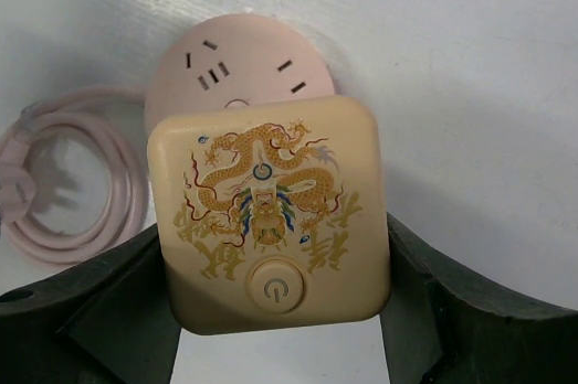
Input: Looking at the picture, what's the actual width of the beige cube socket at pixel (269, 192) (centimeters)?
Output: Probably around 5.4 centimeters.
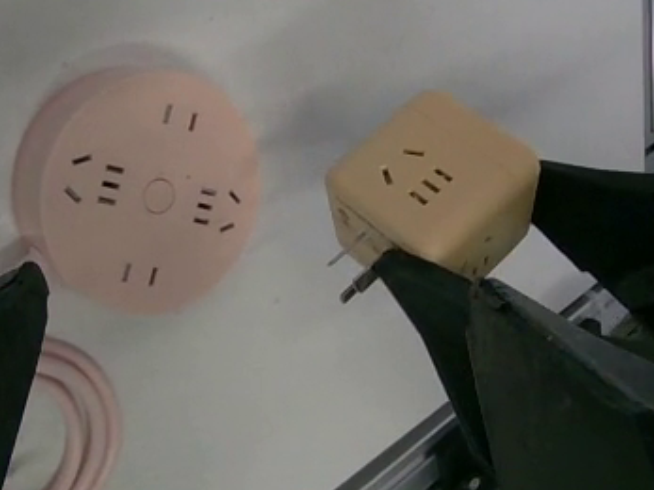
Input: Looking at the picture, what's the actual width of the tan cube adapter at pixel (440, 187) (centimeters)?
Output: Probably around 7.2 centimeters.
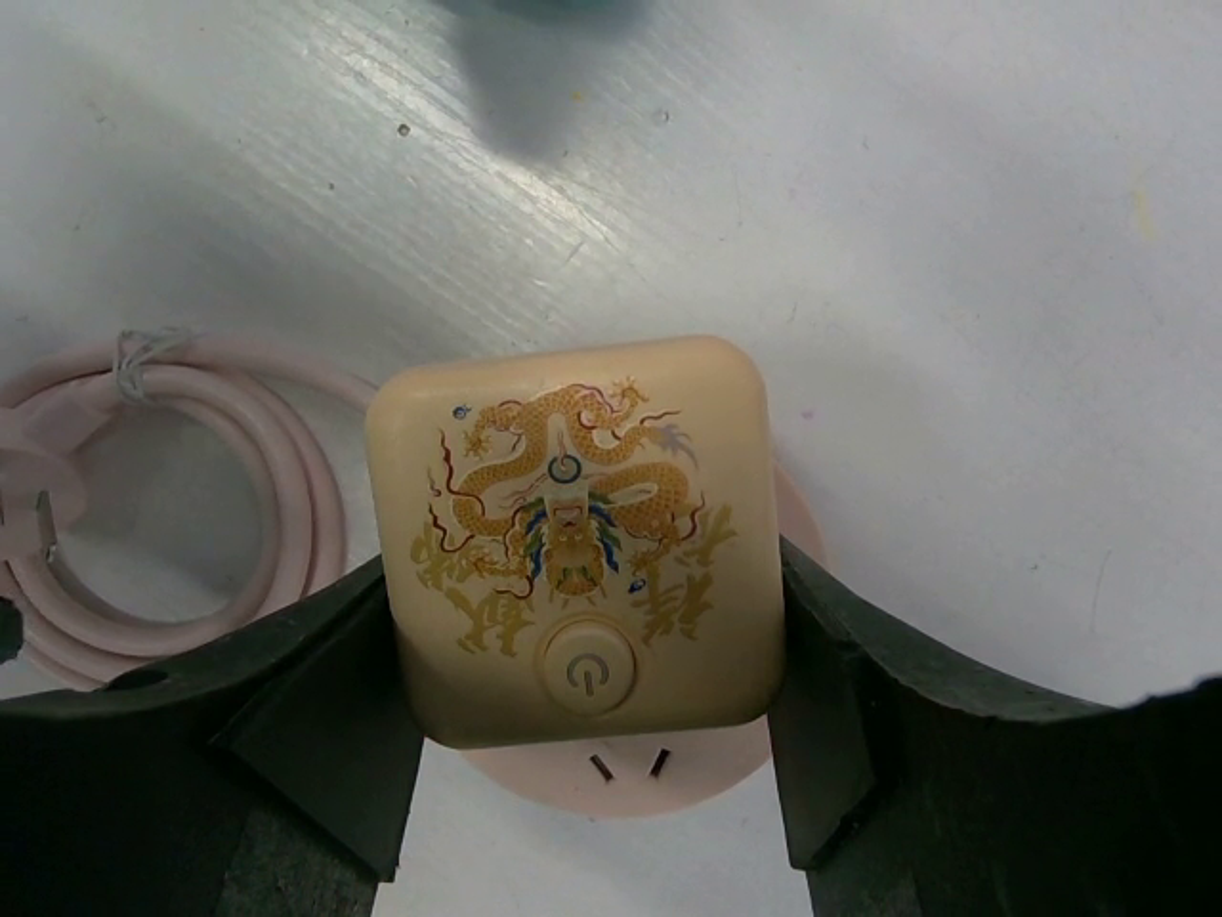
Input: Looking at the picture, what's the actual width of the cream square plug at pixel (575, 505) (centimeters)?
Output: Probably around 5.5 centimeters.
